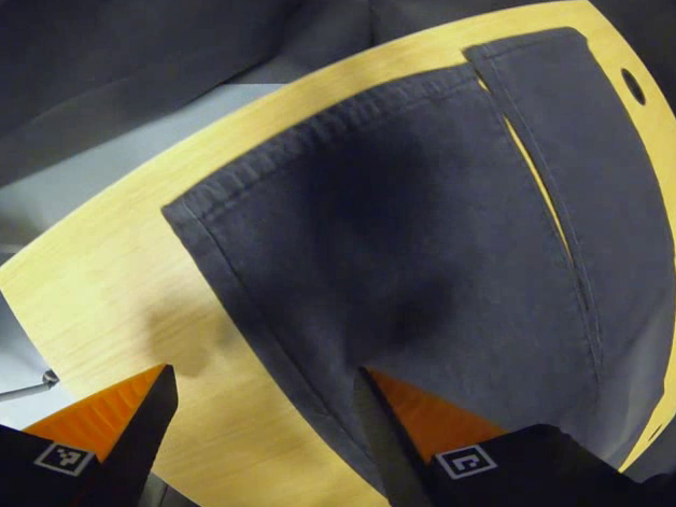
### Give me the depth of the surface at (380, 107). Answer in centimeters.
13.5 cm.

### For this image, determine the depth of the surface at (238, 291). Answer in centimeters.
12.5 cm.

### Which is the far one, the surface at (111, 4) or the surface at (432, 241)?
The surface at (111, 4).

